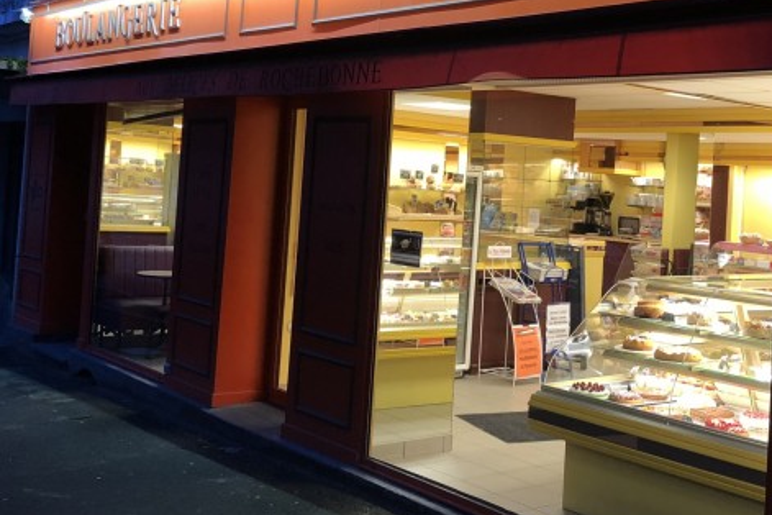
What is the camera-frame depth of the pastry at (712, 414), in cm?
619.1
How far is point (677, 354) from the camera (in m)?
6.588
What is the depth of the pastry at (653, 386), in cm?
684.0
